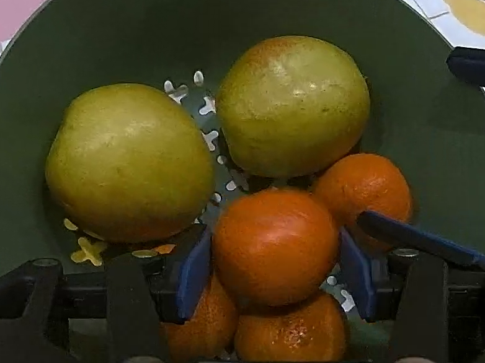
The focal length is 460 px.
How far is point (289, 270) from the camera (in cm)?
13.2
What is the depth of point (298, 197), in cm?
14.5
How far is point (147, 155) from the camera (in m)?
0.15
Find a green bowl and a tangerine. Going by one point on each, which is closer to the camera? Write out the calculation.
Green bowl: at (173, 11), depth ≈ 19.7 cm
Tangerine: at (273, 237), depth ≈ 13.3 cm
Comparison: 13.3 < 19.7
Answer: tangerine
